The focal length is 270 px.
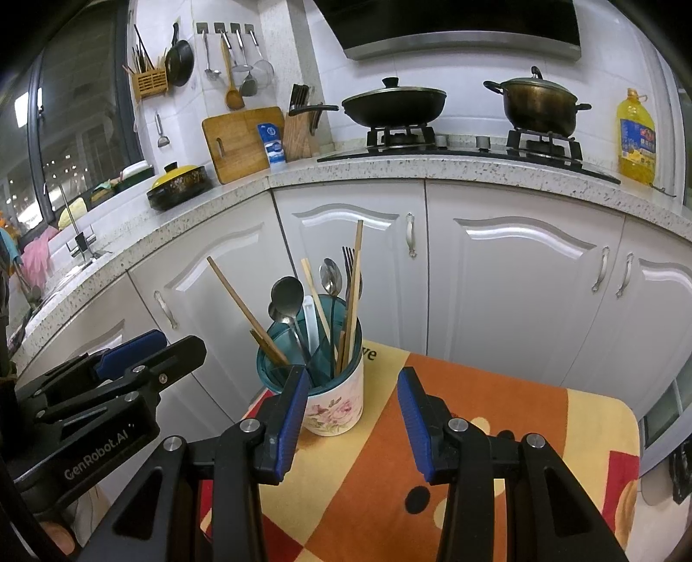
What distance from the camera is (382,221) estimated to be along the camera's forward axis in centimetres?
60.9

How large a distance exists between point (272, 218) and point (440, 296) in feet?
1.745

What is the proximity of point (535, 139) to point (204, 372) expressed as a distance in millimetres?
1166

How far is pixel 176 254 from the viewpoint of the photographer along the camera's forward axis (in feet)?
1.702

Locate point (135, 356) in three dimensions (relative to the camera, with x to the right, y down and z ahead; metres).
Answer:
(-0.142, 0.033, 0.134)

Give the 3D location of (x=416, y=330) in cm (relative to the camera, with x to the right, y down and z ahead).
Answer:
(20.1, 7.0, 76.7)

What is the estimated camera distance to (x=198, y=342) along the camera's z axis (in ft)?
0.452

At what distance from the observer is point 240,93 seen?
756mm

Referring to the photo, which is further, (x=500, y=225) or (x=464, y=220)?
(x=464, y=220)

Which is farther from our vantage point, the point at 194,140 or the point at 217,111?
the point at 194,140

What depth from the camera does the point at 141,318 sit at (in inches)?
18.50

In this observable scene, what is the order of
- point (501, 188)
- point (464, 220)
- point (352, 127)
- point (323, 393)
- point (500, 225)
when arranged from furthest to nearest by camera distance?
1. point (352, 127)
2. point (464, 220)
3. point (500, 225)
4. point (501, 188)
5. point (323, 393)

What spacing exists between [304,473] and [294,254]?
68.6 cm

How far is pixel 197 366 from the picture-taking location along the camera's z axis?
0.440ft

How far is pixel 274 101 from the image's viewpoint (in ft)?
2.998

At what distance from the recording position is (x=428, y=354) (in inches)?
31.43

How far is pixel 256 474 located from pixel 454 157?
0.575 m
